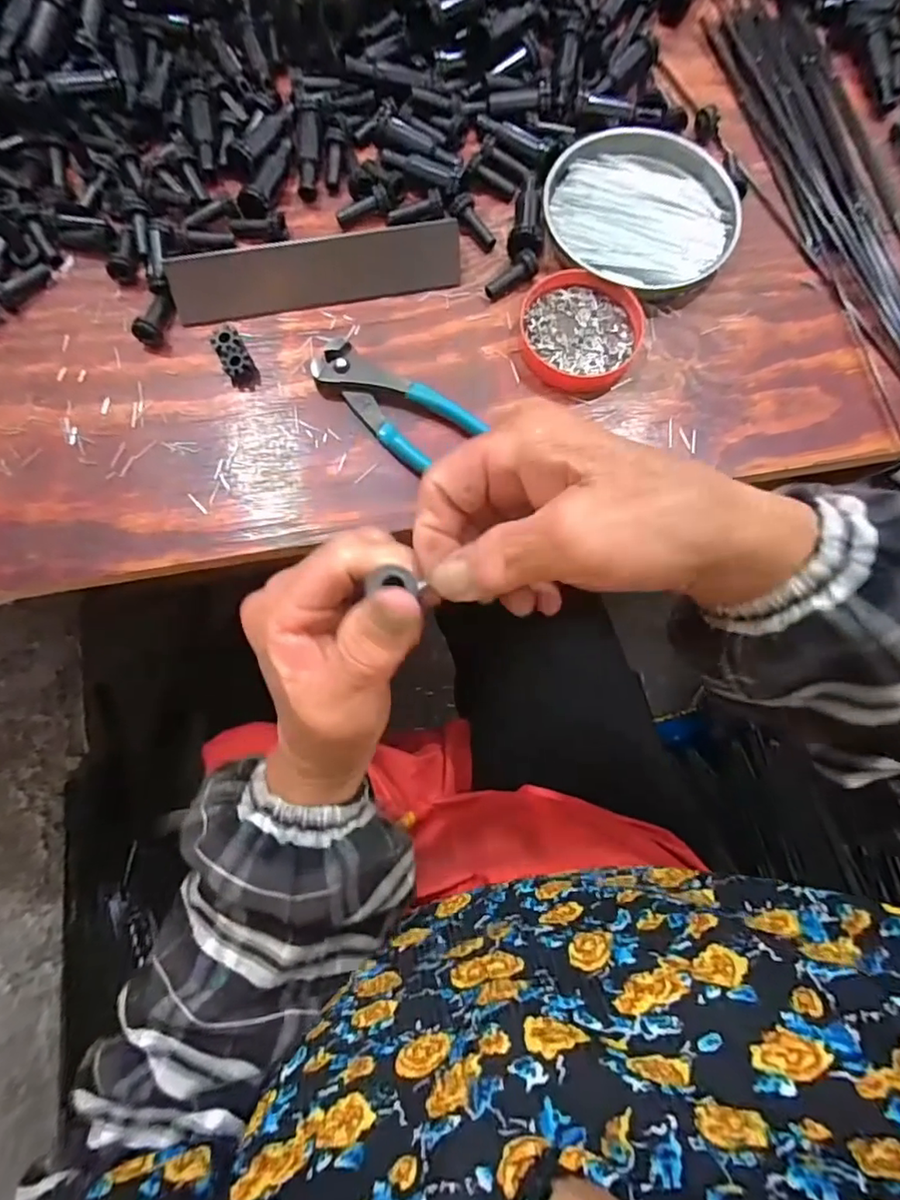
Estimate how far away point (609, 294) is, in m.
0.363
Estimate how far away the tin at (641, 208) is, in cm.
39.4
